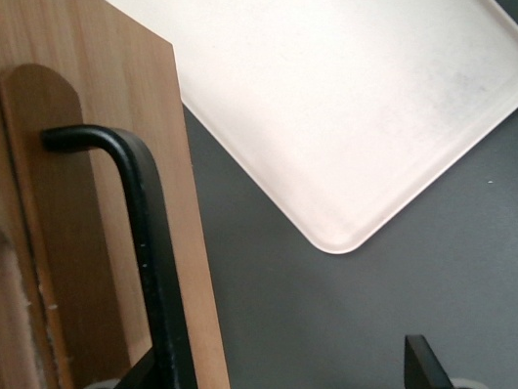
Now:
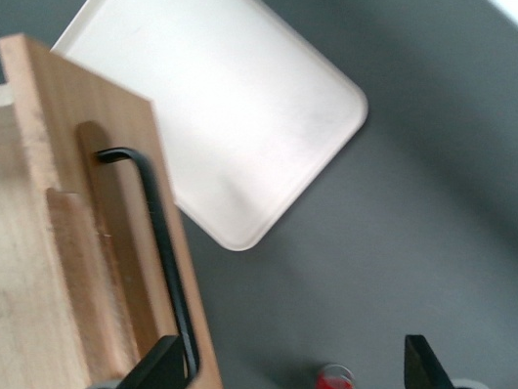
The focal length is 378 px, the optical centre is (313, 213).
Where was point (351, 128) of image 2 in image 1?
[511, 100]
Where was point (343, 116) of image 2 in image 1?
[502, 82]
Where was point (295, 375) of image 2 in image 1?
out of view
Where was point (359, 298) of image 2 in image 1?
[488, 331]
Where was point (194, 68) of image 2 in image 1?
[296, 0]
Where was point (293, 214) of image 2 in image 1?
[413, 212]
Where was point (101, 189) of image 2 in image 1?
moved
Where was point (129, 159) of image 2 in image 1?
moved
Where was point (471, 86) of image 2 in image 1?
out of view
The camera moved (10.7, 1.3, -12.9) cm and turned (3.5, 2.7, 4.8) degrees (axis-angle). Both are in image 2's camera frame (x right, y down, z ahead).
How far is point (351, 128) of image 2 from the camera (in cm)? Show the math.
Match in image 1: (511, 100)
Lens distortion: small
With the camera's turn undone = (511, 100) rotated by (-3.5, -2.7, -4.8) degrees = (477, 112)
Parallax in x = 477 - 351 = 126 px
Pixels from centre = 477 - 313 = 164 px
Depth = (focal length * move right - pixels from centre * move ahead) / parallax = (378 * 10.7 - 164 * (-12.9)) / 126 = (4044.6 - (-2115.6)) / 126 = 6160.2 / 126 = 48.9 cm
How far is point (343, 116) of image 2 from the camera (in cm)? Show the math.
Match in image 1: (502, 82)
Lens distortion: small
With the camera's turn undone = (502, 82) rotated by (-3.5, -2.7, -4.8) degrees = (467, 96)
Parallax in x = 467 - 343 = 124 px
Pixels from centre = 467 - 313 = 154 px
Depth = (focal length * move right - pixels from centre * move ahead) / parallax = (378 * 10.7 - 154 * (-12.9)) / 124 = (4044.6 - (-1986.6)) / 124 = 6031.2 / 124 = 48.6 cm
